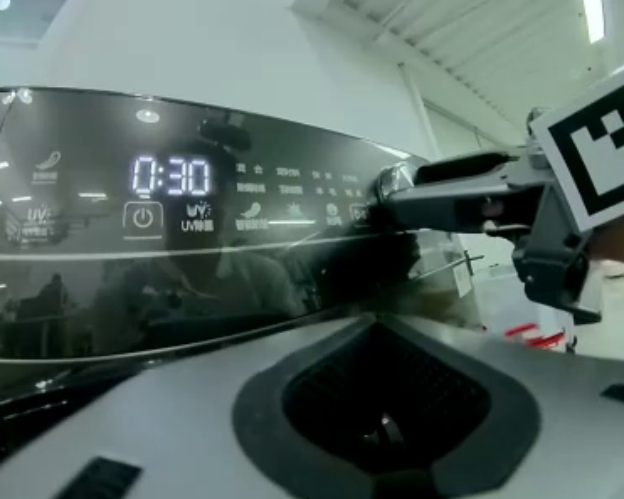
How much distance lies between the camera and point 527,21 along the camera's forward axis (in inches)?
49.43

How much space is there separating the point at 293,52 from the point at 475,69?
7.999 ft

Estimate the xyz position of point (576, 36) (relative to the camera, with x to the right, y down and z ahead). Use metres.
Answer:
(2.997, -2.352, 1.223)

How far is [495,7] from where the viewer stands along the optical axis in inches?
47.73

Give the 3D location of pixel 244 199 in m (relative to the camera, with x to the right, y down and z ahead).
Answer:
(-0.035, -0.025, 0.130)

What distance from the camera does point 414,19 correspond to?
1494 millimetres

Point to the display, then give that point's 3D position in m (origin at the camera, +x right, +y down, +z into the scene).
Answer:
(170, 175), at (-0.071, -0.033, 0.119)

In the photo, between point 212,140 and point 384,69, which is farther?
point 384,69

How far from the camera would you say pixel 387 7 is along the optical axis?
1.399 meters

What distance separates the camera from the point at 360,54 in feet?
5.026

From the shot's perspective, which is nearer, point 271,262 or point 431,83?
point 271,262

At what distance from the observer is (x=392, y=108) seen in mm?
1608

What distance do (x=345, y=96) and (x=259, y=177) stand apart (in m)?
1.520

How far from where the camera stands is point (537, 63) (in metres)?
1.794

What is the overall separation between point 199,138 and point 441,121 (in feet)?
9.698

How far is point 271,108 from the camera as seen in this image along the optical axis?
1.076m

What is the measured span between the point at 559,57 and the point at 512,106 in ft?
3.914

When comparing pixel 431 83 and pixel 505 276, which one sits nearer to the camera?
pixel 505 276
